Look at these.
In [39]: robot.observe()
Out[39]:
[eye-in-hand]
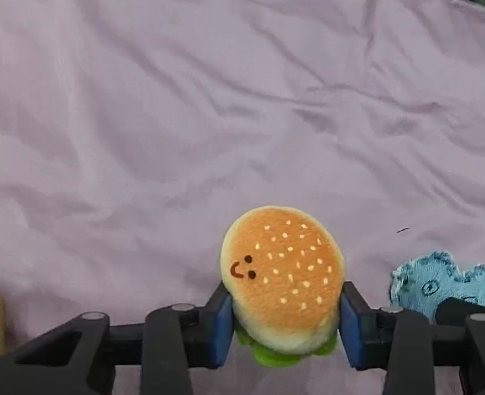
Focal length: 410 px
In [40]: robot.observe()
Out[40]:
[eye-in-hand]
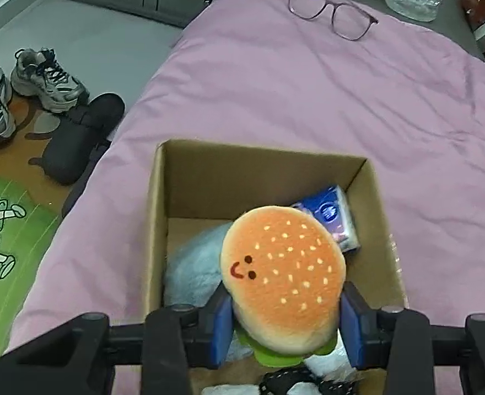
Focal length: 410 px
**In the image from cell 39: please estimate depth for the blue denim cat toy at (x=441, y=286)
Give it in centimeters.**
roughly 19.5 centimetres

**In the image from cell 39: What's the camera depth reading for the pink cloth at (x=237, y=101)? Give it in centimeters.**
roughly 26.8 centimetres

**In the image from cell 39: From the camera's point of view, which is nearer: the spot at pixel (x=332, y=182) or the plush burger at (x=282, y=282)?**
the plush burger at (x=282, y=282)

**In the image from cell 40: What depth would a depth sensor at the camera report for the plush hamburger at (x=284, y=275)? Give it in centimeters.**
roughly 13.4 centimetres

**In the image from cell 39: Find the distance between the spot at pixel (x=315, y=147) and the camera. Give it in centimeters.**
roughly 26.1 centimetres

